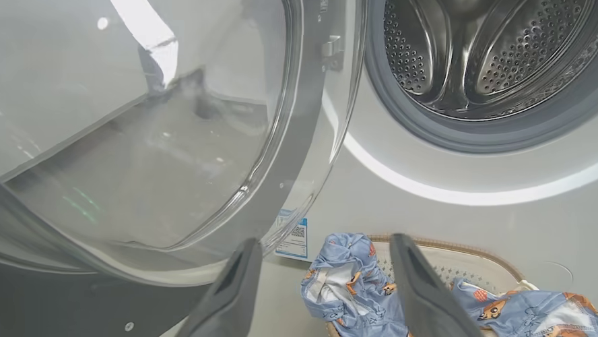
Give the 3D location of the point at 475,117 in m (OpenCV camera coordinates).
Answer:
(0.244, -0.071, 0.452)

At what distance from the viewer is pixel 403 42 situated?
0.733 m

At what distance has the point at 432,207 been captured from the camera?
19.51 inches

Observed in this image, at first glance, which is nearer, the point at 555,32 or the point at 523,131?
the point at 523,131

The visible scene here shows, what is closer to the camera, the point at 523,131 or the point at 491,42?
the point at 523,131

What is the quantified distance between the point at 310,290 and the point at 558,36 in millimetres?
667

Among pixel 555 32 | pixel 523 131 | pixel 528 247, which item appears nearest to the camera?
pixel 523 131

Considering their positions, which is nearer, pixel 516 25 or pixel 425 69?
pixel 516 25

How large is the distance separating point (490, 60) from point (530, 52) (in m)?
0.075

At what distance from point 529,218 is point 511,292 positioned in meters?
0.117

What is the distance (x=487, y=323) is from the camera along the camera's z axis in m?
0.399

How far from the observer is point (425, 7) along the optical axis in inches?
27.36

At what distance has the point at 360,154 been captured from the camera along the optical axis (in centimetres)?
49.5

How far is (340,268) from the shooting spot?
428 mm

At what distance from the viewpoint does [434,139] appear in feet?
1.506

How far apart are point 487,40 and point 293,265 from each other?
613mm

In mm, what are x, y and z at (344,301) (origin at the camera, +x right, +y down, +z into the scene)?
(59, 173, 412)

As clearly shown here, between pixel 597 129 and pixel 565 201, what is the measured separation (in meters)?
0.103

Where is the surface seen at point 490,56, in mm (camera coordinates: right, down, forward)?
(403, -235, 692)

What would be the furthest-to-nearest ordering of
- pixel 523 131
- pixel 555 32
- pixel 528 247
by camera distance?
1. pixel 555 32
2. pixel 528 247
3. pixel 523 131

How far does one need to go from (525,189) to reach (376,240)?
234 mm

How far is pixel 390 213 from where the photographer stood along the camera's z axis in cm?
52.3

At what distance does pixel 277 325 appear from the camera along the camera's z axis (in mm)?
558
